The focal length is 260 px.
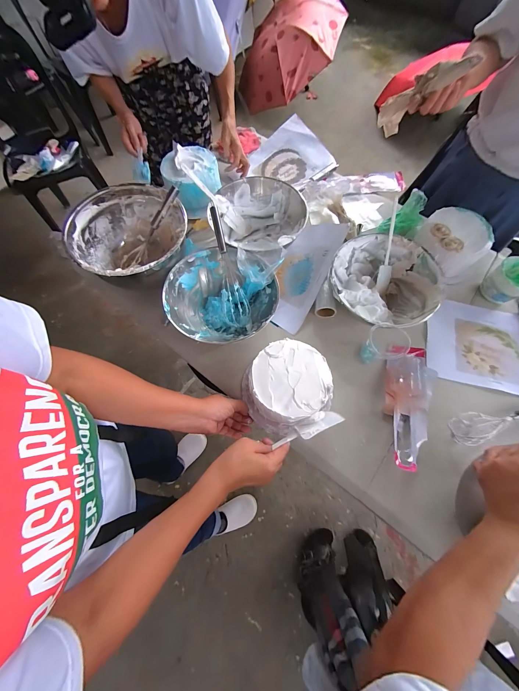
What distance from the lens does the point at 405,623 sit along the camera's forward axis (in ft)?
0.941

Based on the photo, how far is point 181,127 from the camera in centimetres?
102.2

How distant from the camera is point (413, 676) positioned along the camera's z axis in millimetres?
248

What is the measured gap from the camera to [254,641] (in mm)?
1034

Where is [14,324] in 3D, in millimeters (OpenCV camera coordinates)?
(-260, -23, 278)

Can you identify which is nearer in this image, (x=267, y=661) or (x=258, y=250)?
(x=258, y=250)

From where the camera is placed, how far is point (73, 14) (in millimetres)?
471

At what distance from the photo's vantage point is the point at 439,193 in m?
0.798

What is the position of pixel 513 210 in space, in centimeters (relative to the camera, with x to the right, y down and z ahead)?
(73.8, -39.2, 75.9)

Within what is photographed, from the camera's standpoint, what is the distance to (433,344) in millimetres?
619

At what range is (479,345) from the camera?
24.94 inches

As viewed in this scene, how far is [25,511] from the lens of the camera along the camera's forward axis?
206 mm

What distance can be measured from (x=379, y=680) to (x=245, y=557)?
105.2cm

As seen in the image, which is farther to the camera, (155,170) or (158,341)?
(158,341)

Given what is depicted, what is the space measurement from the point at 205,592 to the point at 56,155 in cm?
233.0

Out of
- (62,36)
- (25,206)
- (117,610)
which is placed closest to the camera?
(117,610)

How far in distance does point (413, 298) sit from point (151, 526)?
2.280ft

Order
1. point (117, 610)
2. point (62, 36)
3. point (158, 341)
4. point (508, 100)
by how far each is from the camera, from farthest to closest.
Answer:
point (158, 341), point (508, 100), point (62, 36), point (117, 610)

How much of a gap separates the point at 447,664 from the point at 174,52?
1.367m

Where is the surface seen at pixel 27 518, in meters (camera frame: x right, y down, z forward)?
(-0.183, 0.136, 0.206)

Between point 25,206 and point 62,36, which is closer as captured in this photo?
point 62,36

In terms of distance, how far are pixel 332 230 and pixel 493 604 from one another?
68.4 centimetres

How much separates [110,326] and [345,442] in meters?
1.478
